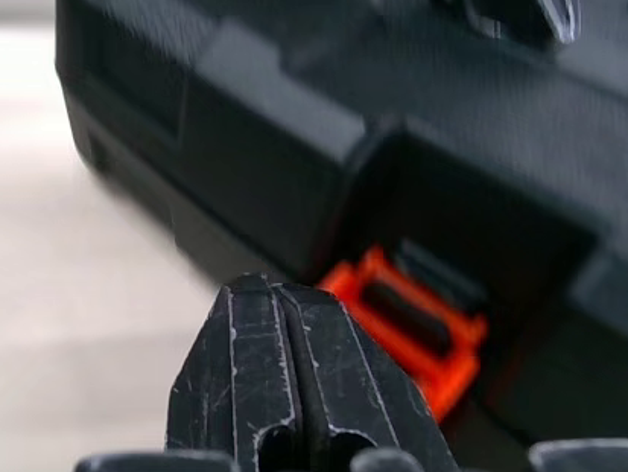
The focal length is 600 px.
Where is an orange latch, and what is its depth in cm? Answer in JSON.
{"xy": [431, 337], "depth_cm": 10.5}
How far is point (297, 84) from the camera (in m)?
0.11
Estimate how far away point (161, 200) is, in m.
0.15
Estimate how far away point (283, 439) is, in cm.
6.4
